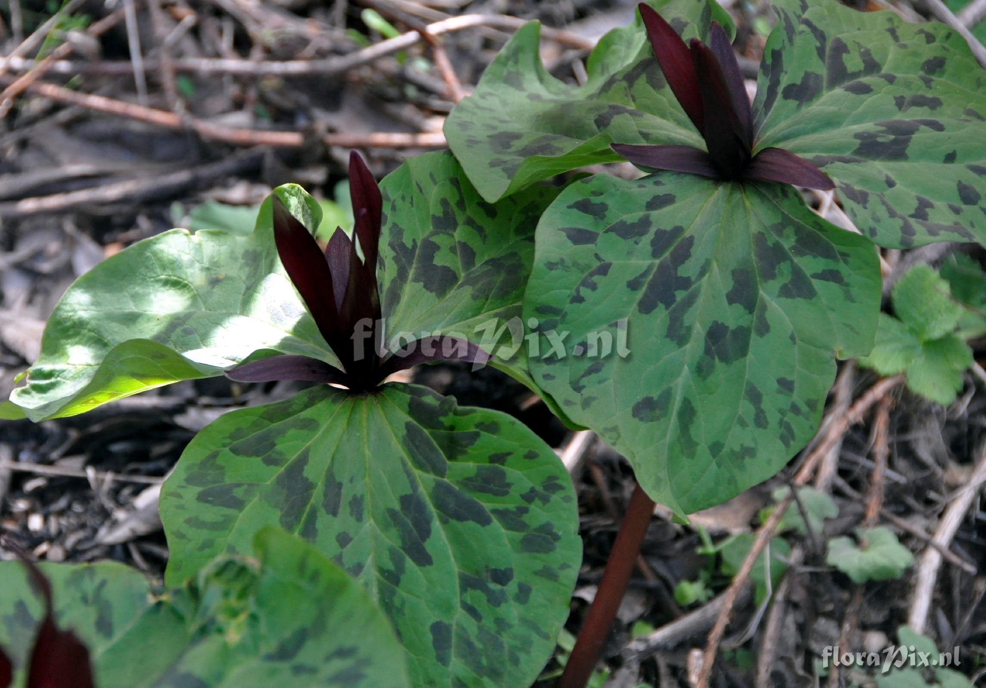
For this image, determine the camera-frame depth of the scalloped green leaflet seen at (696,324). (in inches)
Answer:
About 12.9 in from the camera.
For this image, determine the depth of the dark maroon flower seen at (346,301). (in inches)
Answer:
About 12.8 in from the camera.
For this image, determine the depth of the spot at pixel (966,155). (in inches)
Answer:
About 13.1 in from the camera.
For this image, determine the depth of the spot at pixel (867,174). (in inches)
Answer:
About 13.1 in from the camera.
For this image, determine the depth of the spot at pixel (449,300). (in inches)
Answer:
About 14.1 in from the camera.
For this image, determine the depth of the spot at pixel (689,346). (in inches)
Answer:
About 12.8 in from the camera.
